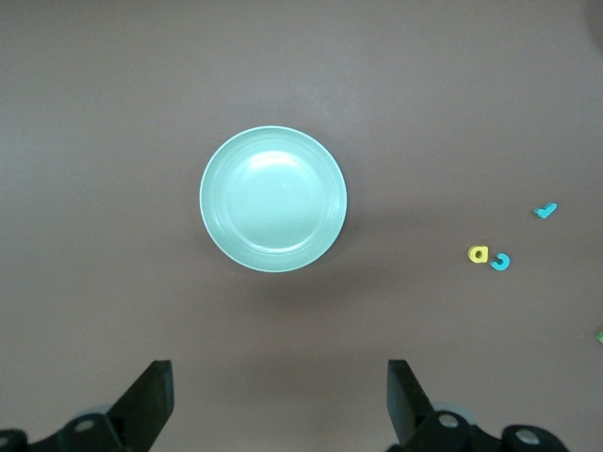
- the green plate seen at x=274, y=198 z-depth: 20.0 in
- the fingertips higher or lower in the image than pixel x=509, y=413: higher
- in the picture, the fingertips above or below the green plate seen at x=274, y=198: below
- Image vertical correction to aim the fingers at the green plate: up
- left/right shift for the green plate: 1.2 in to the left
